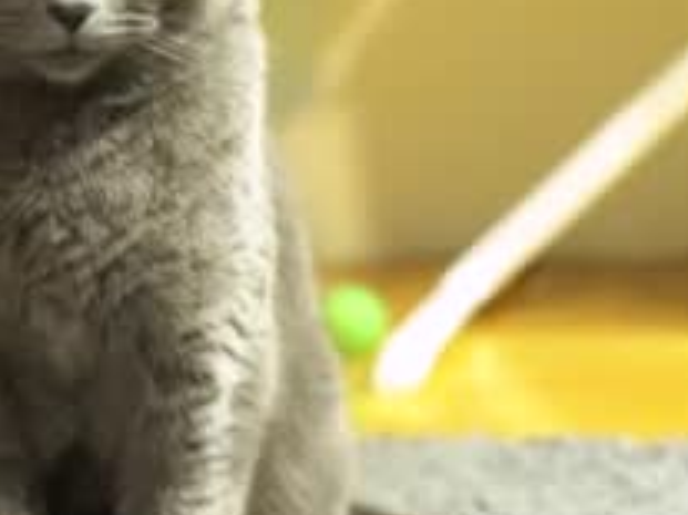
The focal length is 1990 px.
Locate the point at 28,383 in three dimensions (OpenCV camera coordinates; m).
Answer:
(-0.17, 0.07, 1.08)

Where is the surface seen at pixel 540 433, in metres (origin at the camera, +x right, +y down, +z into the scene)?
(0.17, 0.16, 1.80)

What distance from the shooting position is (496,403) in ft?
6.31

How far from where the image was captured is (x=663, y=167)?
2.60 meters

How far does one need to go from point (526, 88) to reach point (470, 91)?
71 millimetres

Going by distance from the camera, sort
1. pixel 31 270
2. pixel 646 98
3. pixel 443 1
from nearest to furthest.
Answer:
pixel 31 270, pixel 646 98, pixel 443 1

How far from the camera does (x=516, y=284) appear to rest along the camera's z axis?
2.47 meters

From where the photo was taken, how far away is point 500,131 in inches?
102

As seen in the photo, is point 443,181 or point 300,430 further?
point 443,181

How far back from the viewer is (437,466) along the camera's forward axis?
5.50 feet

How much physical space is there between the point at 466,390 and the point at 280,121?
710 mm

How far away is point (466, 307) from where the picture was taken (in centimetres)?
206

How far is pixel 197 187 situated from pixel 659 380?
3.36ft

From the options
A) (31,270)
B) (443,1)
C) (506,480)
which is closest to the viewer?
(31,270)

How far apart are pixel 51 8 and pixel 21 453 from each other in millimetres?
253

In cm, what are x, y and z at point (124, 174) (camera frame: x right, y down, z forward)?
(-12, -4, 106)

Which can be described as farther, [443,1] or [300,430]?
[443,1]

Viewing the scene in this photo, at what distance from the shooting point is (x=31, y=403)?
1.08m

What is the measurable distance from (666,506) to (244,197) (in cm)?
59

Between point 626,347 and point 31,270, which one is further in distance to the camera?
point 626,347

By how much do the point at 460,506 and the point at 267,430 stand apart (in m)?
0.44

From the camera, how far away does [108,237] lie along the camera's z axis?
3.45ft

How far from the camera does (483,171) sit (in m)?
2.60
